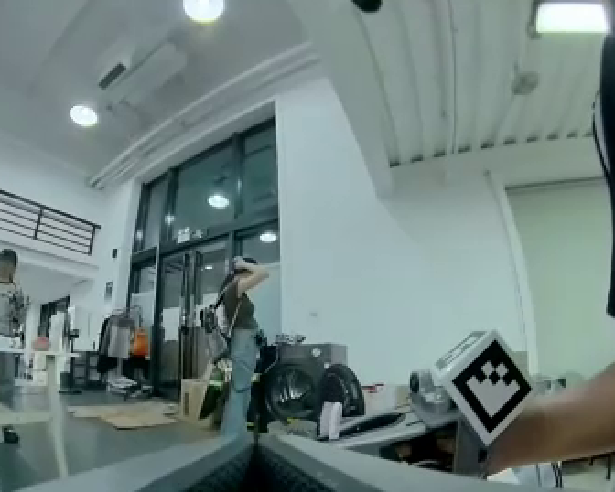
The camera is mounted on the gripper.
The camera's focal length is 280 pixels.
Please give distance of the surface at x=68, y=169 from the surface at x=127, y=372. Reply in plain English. It's about 483 centimetres.
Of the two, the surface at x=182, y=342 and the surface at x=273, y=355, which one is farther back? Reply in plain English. The surface at x=182, y=342 is further.
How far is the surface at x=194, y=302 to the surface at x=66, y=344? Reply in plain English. 275 centimetres or so.
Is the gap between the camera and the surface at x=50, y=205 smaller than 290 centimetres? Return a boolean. False
